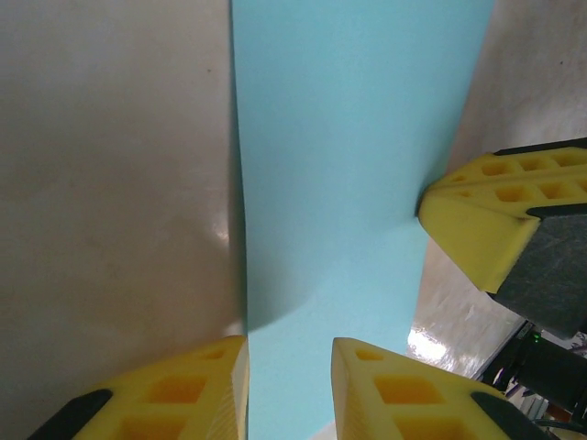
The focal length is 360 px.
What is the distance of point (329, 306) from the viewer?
0.409ft

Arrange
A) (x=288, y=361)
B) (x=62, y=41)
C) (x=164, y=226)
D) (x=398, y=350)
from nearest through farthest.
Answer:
(x=62, y=41) < (x=164, y=226) < (x=288, y=361) < (x=398, y=350)

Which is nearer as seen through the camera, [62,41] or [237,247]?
[62,41]

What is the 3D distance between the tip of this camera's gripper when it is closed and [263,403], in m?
0.036

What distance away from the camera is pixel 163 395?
2.84 inches

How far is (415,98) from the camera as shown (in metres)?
0.117

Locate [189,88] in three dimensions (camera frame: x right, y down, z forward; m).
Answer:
(-0.018, -0.025, 0.067)

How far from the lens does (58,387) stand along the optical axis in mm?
69

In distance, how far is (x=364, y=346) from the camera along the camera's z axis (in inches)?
3.32

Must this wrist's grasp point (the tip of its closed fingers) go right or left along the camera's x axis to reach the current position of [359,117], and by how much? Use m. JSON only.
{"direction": "right", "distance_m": 0.019}

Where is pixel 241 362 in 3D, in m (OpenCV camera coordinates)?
(-0.010, 0.032, 0.082)

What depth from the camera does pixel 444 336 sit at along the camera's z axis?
22.8 centimetres

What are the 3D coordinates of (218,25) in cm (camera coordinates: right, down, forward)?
(-1.3, -3.7, 6.7)

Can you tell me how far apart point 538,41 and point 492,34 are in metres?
0.054

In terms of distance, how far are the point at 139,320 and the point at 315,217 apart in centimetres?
5.3

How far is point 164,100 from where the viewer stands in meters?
0.065

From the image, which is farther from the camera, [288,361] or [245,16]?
[288,361]

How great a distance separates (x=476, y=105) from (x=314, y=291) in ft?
0.345

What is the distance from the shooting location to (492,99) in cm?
15.7

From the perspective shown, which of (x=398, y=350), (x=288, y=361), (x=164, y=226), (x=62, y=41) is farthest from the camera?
(x=398, y=350)

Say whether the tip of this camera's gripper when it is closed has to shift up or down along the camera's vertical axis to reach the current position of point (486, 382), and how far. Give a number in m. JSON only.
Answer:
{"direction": "down", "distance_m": 0.136}

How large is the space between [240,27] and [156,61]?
1.9 centimetres

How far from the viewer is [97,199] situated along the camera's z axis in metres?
0.063

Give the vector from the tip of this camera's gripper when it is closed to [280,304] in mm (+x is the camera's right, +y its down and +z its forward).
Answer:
(-3, -10, 13)

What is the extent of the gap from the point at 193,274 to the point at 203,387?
0.078 feet

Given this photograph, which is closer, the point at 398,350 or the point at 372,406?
the point at 372,406

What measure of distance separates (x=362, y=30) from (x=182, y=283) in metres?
0.077
